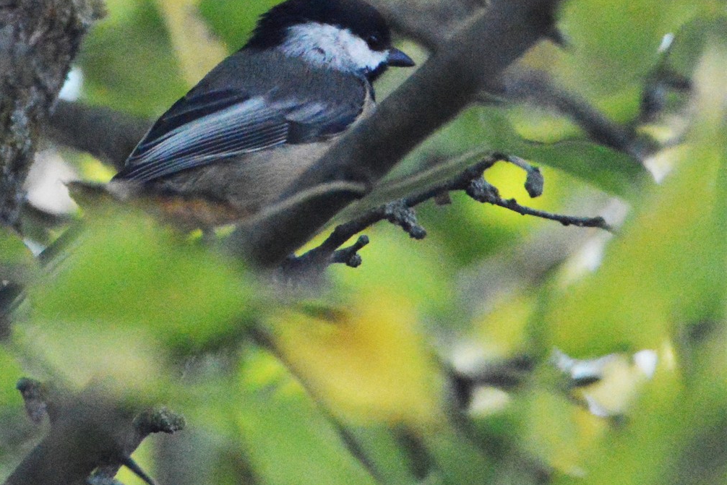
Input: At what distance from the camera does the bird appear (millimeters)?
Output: 487 mm
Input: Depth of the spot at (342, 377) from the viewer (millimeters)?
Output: 226 mm
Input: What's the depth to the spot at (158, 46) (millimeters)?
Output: 479 mm
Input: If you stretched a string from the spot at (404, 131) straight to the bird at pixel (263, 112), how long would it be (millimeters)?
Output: 248 mm
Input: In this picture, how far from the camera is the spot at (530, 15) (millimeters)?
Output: 232 mm
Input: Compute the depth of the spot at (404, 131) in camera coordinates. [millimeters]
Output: 241 mm
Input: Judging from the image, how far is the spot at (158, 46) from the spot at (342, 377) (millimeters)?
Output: 264 mm
